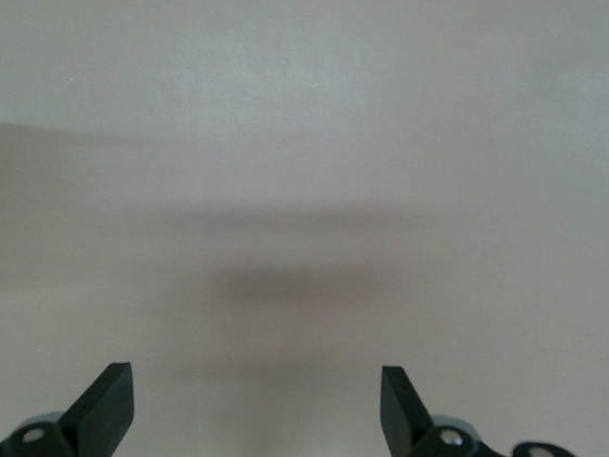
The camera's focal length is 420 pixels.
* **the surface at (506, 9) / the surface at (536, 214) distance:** 26.0 cm.
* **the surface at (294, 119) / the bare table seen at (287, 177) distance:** 7.2 cm.
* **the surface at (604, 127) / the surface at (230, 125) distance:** 47.6 cm.
